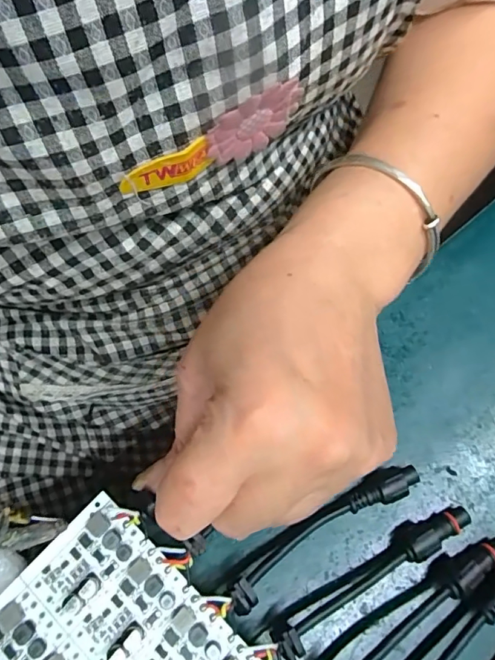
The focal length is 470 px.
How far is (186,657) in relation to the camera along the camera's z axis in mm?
170

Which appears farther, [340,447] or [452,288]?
[452,288]

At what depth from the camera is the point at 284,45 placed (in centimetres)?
14.6

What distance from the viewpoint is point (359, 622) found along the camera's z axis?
19.2 centimetres

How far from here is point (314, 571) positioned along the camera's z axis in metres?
0.20

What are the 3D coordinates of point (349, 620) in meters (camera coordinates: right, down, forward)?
(0.041, 0.118, 0.193)

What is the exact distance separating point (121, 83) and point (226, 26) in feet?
0.11

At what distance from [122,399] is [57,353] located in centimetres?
5.2

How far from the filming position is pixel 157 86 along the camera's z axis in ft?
0.46

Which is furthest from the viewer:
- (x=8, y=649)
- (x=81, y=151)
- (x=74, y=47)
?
(x=8, y=649)

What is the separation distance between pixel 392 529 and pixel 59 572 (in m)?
0.14

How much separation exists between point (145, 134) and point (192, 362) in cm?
8.0

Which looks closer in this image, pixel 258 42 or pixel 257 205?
pixel 258 42

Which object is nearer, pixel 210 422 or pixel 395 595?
pixel 210 422

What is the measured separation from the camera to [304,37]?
14.8 cm

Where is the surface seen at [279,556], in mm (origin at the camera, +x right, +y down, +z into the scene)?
(13, 91, 190)

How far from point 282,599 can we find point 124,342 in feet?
0.52

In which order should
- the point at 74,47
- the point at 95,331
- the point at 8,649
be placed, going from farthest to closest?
the point at 95,331, the point at 8,649, the point at 74,47

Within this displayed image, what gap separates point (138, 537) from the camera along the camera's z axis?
0.607 feet

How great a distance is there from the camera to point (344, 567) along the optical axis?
0.20 meters

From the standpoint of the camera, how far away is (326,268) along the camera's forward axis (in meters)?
0.17

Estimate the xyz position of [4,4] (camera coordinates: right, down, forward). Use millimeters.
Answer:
(-60, -81, 114)

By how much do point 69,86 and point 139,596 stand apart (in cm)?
17.5
